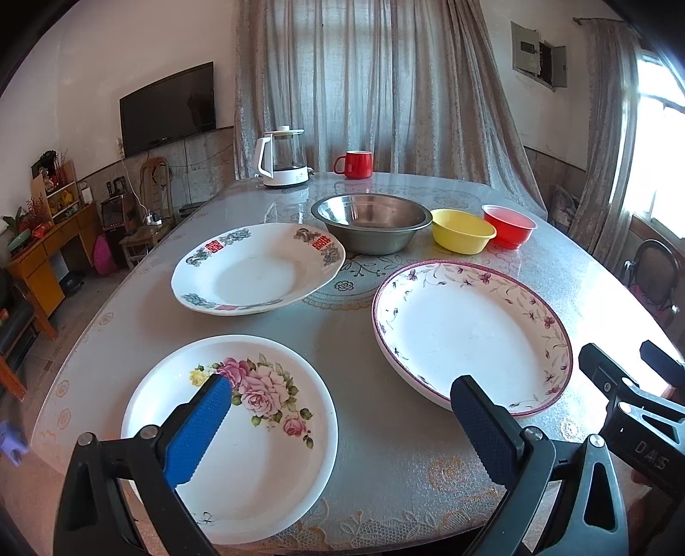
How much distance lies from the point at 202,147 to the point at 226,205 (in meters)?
1.683

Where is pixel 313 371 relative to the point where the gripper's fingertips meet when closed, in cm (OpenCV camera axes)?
(-1.8, 1.3, 4.0)

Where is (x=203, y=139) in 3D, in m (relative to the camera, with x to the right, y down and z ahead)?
(-1.092, -1.278, 1.607)

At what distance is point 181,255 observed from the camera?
0.371 metres

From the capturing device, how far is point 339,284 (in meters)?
0.302

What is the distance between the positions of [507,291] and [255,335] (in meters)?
0.283

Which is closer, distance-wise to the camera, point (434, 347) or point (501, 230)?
point (434, 347)

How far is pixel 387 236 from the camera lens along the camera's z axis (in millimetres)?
317

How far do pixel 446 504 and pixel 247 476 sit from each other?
0.126 m

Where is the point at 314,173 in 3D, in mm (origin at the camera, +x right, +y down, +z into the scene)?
(-86, -412, 794)

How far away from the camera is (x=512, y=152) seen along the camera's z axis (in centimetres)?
147.7

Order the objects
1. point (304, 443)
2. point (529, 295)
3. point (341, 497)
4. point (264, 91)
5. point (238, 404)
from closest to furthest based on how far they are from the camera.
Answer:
point (341, 497) → point (304, 443) → point (238, 404) → point (529, 295) → point (264, 91)

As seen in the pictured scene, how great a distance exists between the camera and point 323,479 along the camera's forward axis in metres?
0.115

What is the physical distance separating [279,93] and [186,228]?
1.628m

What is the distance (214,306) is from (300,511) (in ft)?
0.599

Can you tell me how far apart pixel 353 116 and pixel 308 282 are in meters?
1.789

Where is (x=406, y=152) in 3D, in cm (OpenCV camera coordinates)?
(49.7, -110.7, 171.5)

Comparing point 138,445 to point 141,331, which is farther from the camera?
point 141,331

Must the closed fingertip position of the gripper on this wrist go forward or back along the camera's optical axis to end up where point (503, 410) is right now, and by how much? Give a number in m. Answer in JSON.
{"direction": "back", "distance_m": 0.058}

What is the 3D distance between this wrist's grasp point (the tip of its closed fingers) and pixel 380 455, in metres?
0.075

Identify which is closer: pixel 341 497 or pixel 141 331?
pixel 341 497

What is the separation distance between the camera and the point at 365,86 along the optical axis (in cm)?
140.7

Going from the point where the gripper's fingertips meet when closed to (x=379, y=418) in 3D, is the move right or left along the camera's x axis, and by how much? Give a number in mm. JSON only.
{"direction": "right", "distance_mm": 28}

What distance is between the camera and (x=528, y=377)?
0.183 metres

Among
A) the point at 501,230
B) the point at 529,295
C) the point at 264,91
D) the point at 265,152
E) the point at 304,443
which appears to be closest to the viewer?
the point at 304,443

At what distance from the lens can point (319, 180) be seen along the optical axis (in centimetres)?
75.0

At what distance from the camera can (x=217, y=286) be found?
284 millimetres
